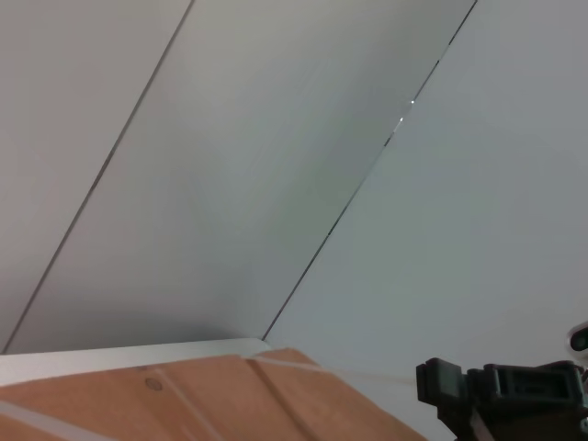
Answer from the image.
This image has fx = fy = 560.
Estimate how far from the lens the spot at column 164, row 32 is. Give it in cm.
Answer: about 59.9 cm
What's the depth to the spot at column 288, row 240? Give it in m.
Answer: about 0.863 m
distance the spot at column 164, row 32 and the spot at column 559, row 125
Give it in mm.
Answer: about 514 mm
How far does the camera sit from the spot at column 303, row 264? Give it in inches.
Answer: about 35.6 in
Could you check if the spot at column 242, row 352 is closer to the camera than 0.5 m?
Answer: no
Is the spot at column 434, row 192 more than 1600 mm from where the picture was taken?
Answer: no
